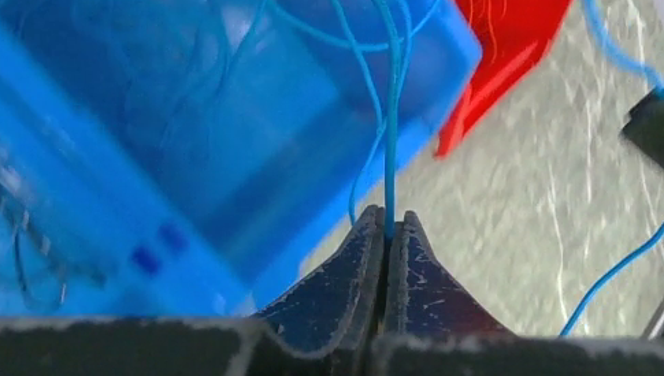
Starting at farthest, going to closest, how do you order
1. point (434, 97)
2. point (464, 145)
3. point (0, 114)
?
point (464, 145), point (434, 97), point (0, 114)

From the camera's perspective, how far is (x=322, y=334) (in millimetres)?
75

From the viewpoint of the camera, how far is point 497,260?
0.41 metres

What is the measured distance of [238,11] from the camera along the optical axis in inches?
12.40

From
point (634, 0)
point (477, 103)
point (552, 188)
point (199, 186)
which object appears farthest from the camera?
point (634, 0)

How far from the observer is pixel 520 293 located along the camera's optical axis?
420 mm

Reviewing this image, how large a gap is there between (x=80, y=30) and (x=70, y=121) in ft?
0.39

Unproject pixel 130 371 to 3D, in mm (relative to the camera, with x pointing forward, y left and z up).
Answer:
(35, 11, -10)

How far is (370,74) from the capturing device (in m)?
0.31

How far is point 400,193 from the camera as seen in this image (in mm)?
369

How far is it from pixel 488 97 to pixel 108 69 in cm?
21.3

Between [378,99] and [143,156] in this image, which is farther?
[378,99]

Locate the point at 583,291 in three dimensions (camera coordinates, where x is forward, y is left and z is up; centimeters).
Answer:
(45.4, -20.2, -8.4)

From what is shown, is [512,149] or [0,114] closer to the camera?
[0,114]

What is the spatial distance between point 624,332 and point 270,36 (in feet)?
1.26

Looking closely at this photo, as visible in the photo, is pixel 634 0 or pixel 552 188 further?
pixel 634 0

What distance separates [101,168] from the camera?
184mm

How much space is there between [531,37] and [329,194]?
18.4cm

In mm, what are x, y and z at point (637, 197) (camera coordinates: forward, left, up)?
(489, -269, -9)

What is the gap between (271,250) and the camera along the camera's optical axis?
0.28 m

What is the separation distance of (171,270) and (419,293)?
4.77 inches

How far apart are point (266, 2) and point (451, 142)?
0.424 feet

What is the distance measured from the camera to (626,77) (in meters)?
0.48
